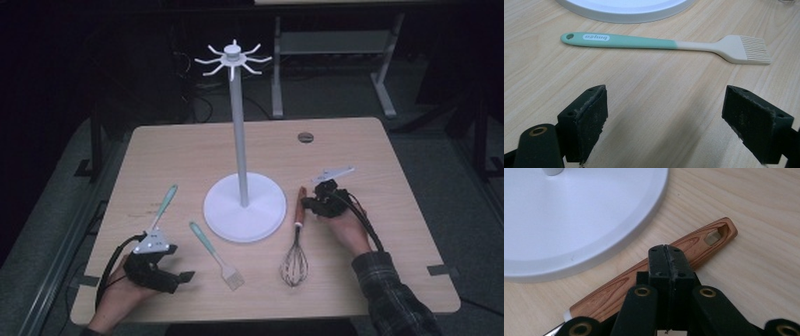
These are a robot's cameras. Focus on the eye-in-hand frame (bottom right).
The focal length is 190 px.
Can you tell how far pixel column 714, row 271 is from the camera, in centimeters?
From where the picture was taken, pixel column 714, row 271 is about 13.5 cm away.

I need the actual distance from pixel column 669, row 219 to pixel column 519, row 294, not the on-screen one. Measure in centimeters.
The estimated distance from pixel column 519, row 294 to pixel column 669, row 219 is 12.3 cm.

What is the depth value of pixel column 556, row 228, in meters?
Pixel column 556, row 228 sits 0.144 m from the camera.

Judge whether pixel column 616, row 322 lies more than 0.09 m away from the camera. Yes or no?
No.

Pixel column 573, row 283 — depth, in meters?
The estimated depth of pixel column 573, row 283 from the camera is 0.135 m.

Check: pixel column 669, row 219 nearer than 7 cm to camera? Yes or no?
No.

